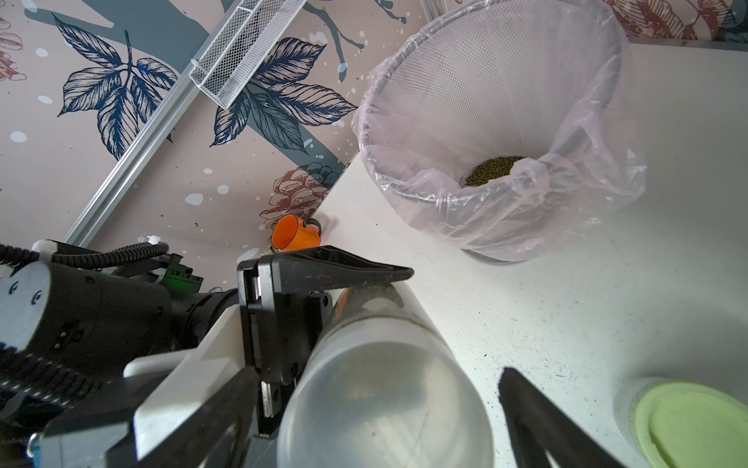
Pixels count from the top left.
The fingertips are 37.2 centimeters off the table.
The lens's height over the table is 46.6 centimeters.
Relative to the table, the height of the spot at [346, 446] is 38.4 centimeters.
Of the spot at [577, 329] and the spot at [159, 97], the spot at [577, 329] is lower.
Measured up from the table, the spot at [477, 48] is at 22.7 centimeters.
